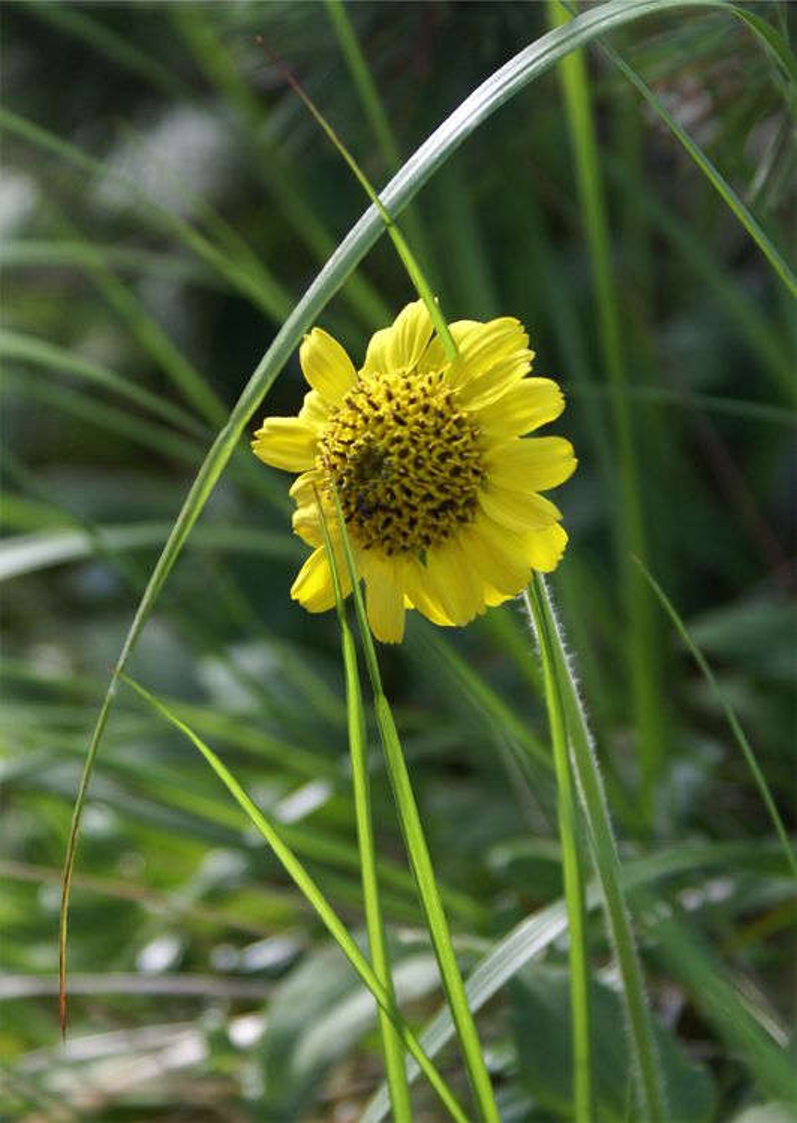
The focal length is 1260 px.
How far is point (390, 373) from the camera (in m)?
0.162
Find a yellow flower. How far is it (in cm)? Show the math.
Pixel: (423, 469)
Endpoints: (417, 301), (435, 622)
Size in pixels = sqrt((435 - 417)^2 + (622 - 301)^2) = 322 px
Physical size ≈ 4.1 cm
Distance = focal length * physical size / size in pixels = 1260 * 4.1 / 322 = 16.0 cm
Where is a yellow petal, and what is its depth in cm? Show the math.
Pixel: (531, 463)
Endpoints: (486, 467), (576, 460)
Size in pixels = sqrt((576 - 486)^2 + (467 - 460)^2) = 90 px
Physical size ≈ 1.1 cm
Distance = focal length * physical size / size in pixels = 1260 * 1.1 / 90 = 15.4 cm
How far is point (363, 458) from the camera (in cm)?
16.1
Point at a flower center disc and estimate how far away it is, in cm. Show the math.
Pixel: (402, 461)
Endpoints: (391, 375), (412, 551)
Size in pixels = sqrt((412 - 391)^2 + (551 - 375)^2) = 177 px
Physical size ≈ 2.2 cm
Distance = focal length * physical size / size in pixels = 1260 * 2.2 / 177 = 15.7 cm
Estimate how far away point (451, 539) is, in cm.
16.2
